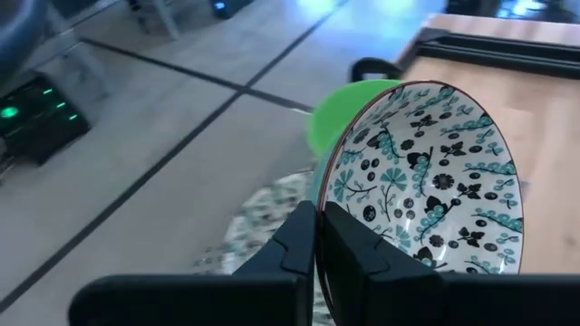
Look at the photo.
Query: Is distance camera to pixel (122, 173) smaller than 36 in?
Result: No
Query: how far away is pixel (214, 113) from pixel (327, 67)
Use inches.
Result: 36.7 in
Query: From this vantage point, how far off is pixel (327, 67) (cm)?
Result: 226.8 cm
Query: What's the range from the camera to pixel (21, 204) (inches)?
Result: 75.2 in
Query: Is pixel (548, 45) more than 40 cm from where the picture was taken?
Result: Yes
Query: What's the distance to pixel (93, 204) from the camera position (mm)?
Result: 1779 mm
